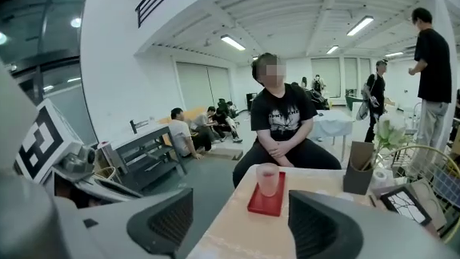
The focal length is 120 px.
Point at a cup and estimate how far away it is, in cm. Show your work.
Pixel: (268, 173)
Opposite edges: (257, 180), (278, 180)
Span in the image = 278 - 257 = 21 px
Actual span ≈ 6.7 cm
Depth = focal length * actual span / span in the image = 120 * 6.7 / 21 = 38.3 cm
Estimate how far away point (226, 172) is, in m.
1.574
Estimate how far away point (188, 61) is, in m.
3.136
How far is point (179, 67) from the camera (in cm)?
299.6
